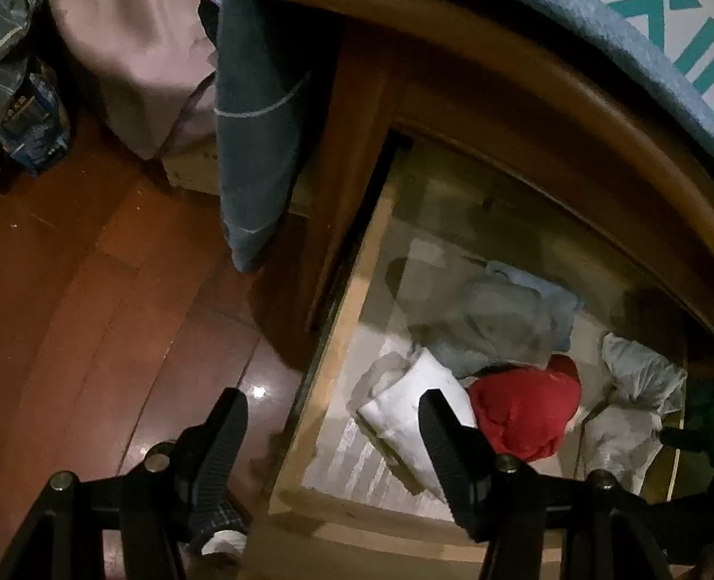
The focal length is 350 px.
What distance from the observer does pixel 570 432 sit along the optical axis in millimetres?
261

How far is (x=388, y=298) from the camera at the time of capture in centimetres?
26.2

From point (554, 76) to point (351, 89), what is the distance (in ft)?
0.279

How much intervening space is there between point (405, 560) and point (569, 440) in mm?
209

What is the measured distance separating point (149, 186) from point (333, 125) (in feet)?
1.716

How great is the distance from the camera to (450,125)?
134mm

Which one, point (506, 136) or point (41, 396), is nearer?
point (506, 136)

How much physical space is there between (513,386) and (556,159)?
0.136 metres

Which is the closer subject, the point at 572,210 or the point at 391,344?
the point at 572,210

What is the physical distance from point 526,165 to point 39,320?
0.670 m

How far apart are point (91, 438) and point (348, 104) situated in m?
0.551

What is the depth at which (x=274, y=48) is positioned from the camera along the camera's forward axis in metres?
0.100

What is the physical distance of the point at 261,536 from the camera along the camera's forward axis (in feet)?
0.418

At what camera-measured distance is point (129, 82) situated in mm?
327

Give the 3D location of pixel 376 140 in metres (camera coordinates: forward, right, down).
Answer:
(0.157, 0.010, -0.072)

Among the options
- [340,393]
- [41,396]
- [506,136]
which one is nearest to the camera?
[506,136]

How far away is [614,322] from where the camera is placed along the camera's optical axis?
0.313 meters

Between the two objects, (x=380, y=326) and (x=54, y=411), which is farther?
(x=54, y=411)

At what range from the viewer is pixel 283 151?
0.565ft

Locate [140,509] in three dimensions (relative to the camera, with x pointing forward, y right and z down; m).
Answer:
(0.050, -0.043, 0.044)

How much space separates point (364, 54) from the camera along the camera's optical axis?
0.364 feet

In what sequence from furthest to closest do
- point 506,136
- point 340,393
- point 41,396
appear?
point 41,396 > point 340,393 > point 506,136

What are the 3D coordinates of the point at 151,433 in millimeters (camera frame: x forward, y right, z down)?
(406, -291, 206)
